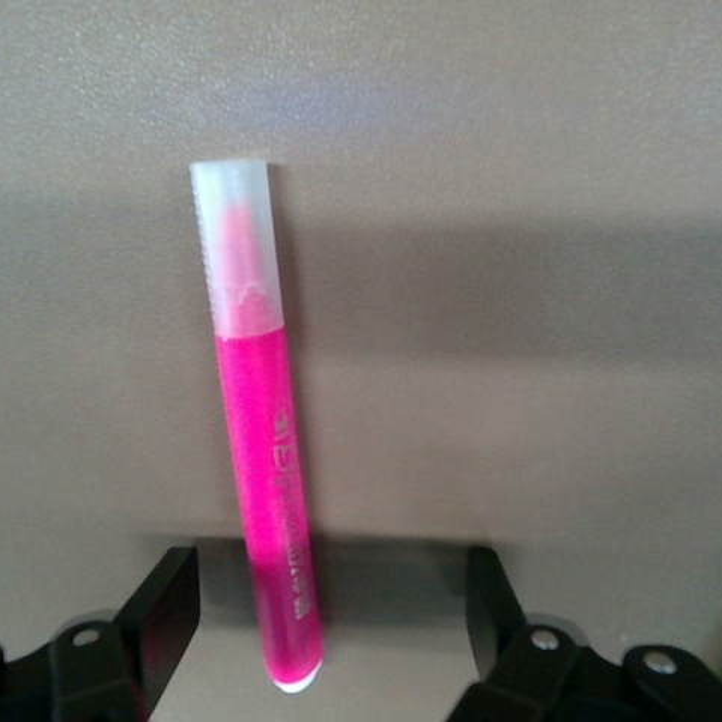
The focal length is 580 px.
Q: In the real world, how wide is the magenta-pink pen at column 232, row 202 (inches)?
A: 0.6in.
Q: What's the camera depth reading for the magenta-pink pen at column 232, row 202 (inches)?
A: 4.6in.
